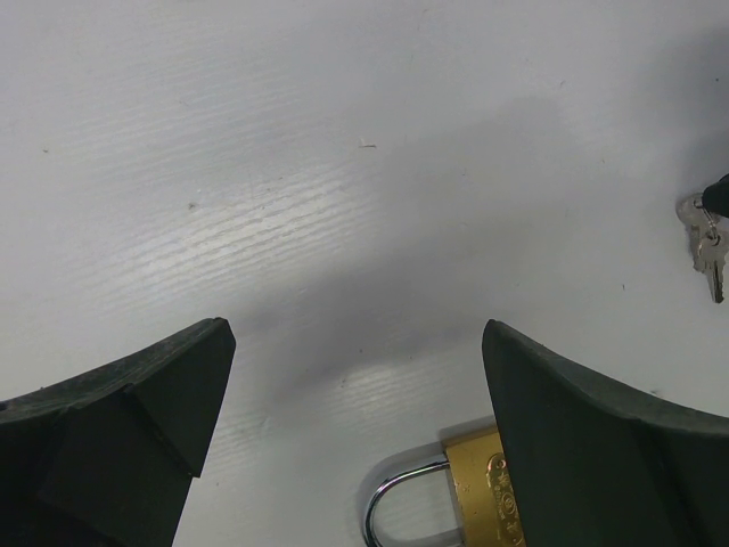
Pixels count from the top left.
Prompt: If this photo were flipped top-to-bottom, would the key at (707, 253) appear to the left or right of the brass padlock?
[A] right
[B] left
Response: A

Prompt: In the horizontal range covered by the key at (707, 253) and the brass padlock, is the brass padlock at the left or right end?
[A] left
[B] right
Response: A

